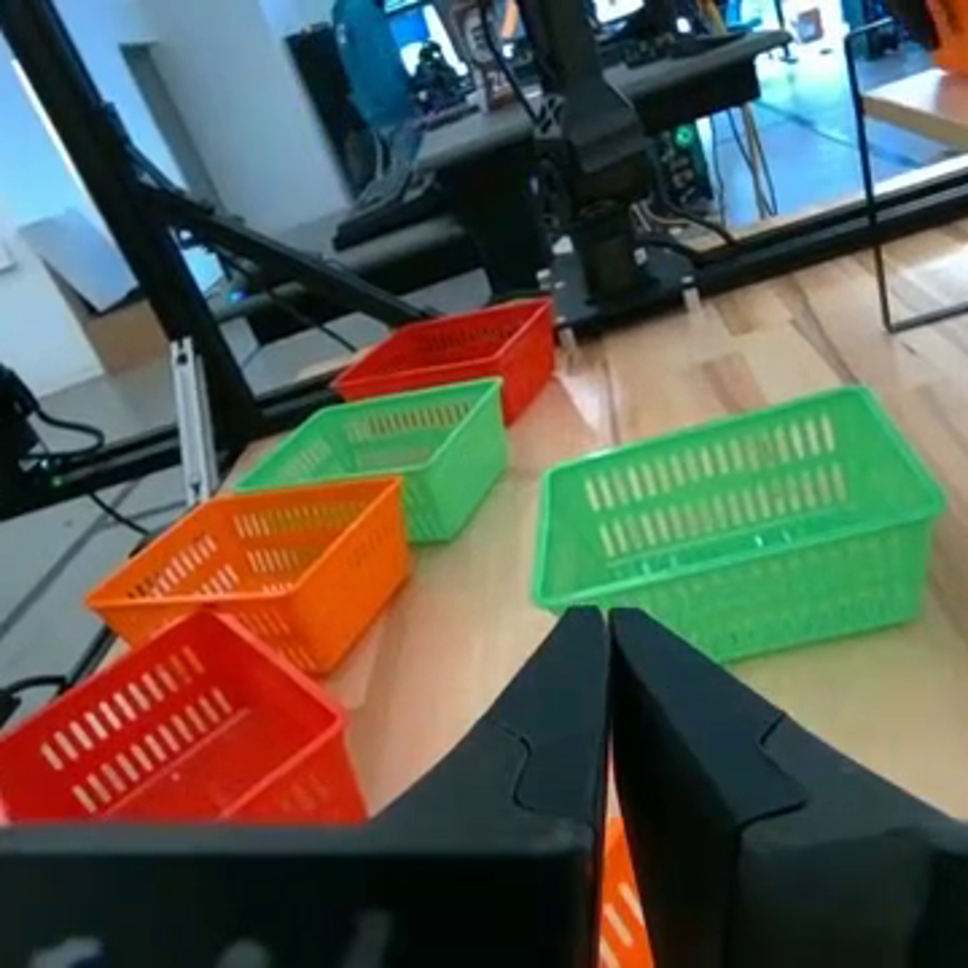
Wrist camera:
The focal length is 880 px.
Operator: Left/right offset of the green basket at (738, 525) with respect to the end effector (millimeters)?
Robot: 82 right
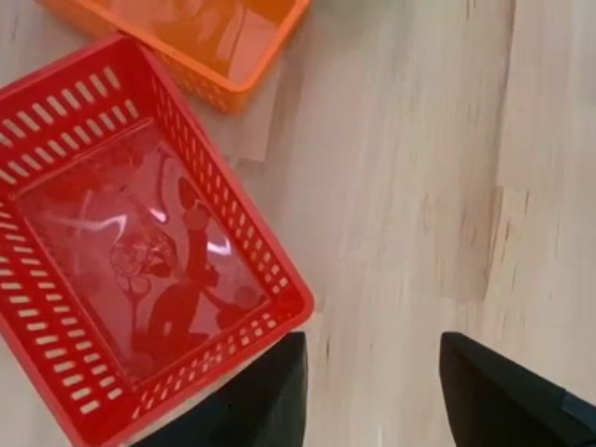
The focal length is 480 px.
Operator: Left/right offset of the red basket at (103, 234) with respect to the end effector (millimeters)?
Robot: 131 left
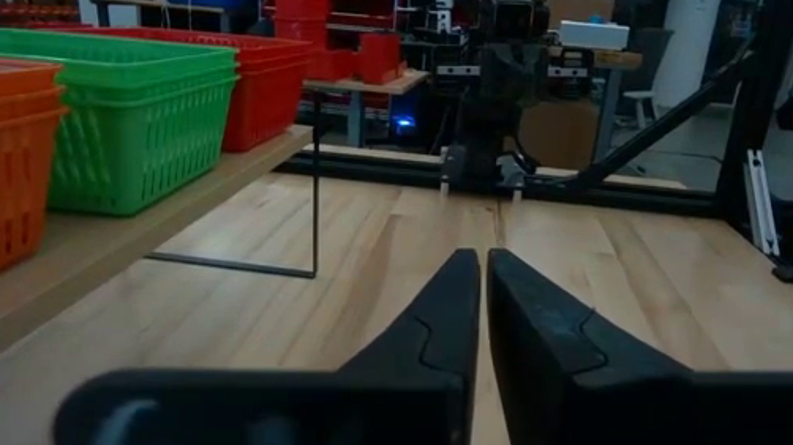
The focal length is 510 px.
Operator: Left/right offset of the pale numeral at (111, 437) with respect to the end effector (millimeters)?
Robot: 32 left
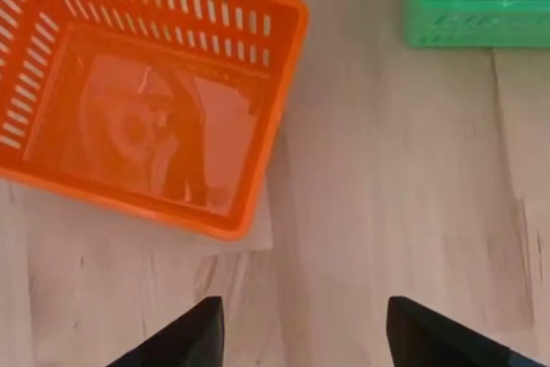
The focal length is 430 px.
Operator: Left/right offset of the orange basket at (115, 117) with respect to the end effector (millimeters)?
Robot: 99 left
